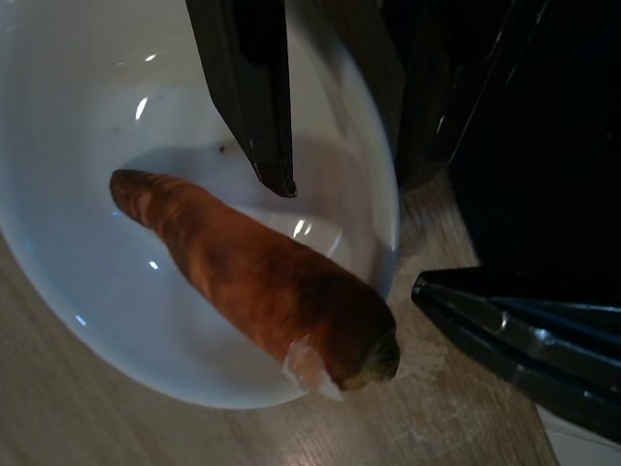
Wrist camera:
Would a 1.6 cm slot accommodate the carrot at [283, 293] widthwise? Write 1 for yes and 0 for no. 0
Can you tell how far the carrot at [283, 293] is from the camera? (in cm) ~8.4 cm.
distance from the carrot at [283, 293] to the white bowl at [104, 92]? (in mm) ~107 mm.
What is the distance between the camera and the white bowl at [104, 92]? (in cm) ~13.6 cm.
